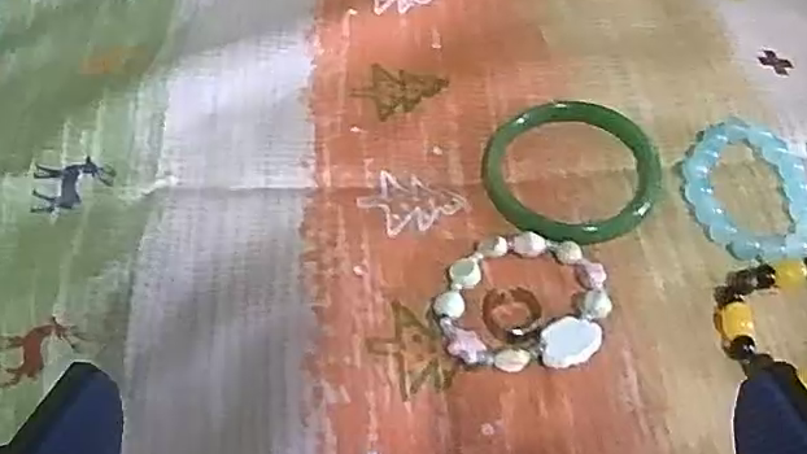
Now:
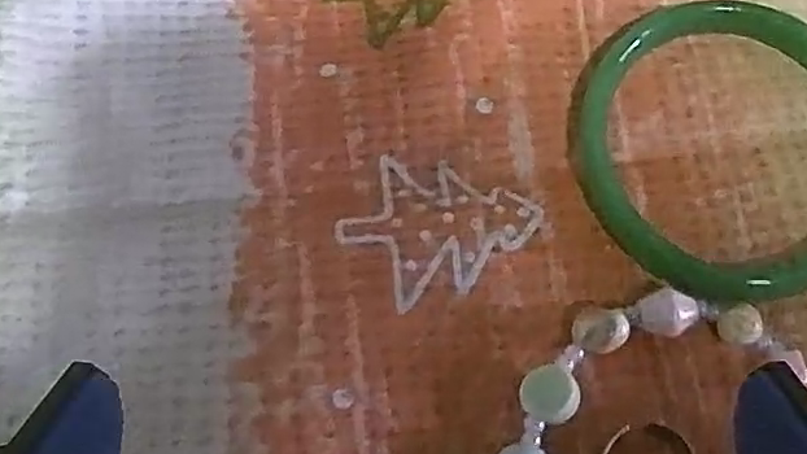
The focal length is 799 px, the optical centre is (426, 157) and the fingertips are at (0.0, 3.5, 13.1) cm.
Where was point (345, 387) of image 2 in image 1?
[360, 265]
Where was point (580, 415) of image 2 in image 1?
[480, 284]
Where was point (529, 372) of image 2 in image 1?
[454, 265]
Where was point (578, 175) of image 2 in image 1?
[485, 185]
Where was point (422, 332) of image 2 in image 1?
[400, 245]
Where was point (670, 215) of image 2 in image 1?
[534, 204]
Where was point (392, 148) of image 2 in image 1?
[387, 168]
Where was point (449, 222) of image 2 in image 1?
[416, 201]
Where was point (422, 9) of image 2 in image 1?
[406, 104]
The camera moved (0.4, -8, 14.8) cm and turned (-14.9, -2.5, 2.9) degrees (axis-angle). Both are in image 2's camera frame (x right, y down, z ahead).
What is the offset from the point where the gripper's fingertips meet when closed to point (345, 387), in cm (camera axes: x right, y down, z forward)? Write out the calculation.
Same point in image 1: (360, 265)
Lens distortion: small
Corrected for the turn = (360, 265) rotated by (14.9, 2.5, -2.9) degrees = (396, 58)
Disparity in y = 58 − 387 = -329 px
Pixels from centre = 58 − 157 = -99 px
Depth = (focal length × move down − pixels from centre × move ahead) / disparity = (799 × (-8) − (-99) × 14.8) / (-329) = (-6392 − (-1465.2)) / (-329) = -4926.8 / (-329) = 15.0 cm
Right of the camera ≈ -1.6 cm
Down from the camera ≈ 4.5 cm
From the fingertips = (right, down, depth) − fingertips = (-1.6, 4.5, 15.0) − (0.0, 3.5, 13.1) = (-1.6, 1.0, 1.9) cm
Between the fingers? no
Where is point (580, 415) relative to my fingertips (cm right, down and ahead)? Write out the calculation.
Same point in image 1: (480, 284)
Lens distortion: small
Corrected for the turn = (480, 284) rotated by (14.9, 2.5, -2.9) degrees = (516, 71)
Disparity in y = 71 − 415 = -344 px
Pixels from centre = 71 − 157 = -86 px
Depth = (focal length × move down − pixels from centre × move ahead) / disparity = (799 × (-8) − (-86) × 14.8) / (-344) = (-6392 − (-1272.8)) / (-344) = -5119.2 / (-344) = 14.9 cm
Right of the camera ≈ 3.0 cm
Down from the camera ≈ 5.1 cm
From the fingertips = (right, down, depth) − fingertips = (3.0, 5.1, 14.9) − (0.0, 3.5, 13.1) = (3.0, 1.6, 1.8) cm
Between the fingers? no
